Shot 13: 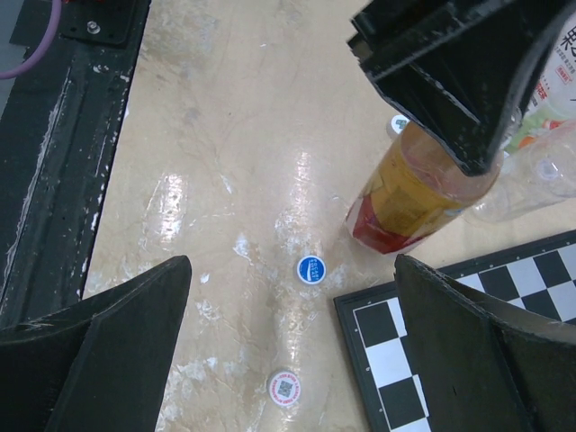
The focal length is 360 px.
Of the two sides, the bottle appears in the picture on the right.
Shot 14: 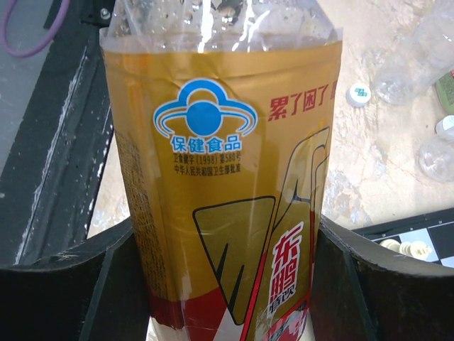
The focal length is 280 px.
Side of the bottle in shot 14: right.
